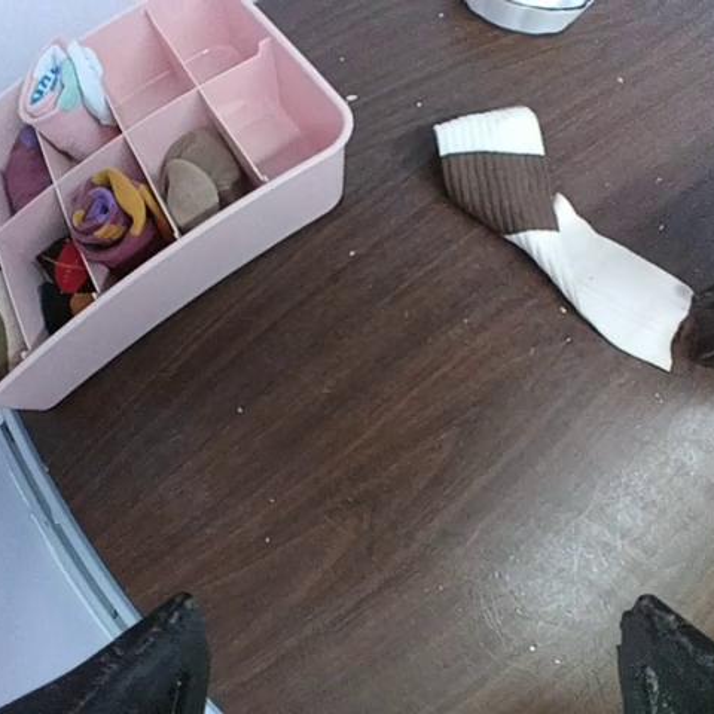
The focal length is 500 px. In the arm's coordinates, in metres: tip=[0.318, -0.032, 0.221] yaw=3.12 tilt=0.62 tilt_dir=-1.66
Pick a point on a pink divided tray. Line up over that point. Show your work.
Pink divided tray: pixel (192, 82)
Spot straight below the gripper: (398, 524)
Offset right in the picture ≈ -0.149 m
Offset up in the picture ≈ 0.290 m
Picture right, in the arm's axes = (cos(yaw), sin(yaw)) = (cos(3.12), sin(3.12)) = (-1.000, 0.022)
Picture up, in the arm's axes = (-sin(yaw), cos(yaw)) = (-0.022, -1.000)
Move = offset right × picture right + offset up × picture up = -0.149 × (-1.000, 0.022) + 0.290 × (-0.022, -1.000) = (0.143, -0.293) m
Target = tip + move = (0.318, -0.032) + (0.143, -0.293) = (0.461, -0.325) m
Distance to move = √(0.143² + (-0.293)²) = 0.326 m
Lined up before moving (within 0.02 m)? 0.326 ≥ 0.02, so no
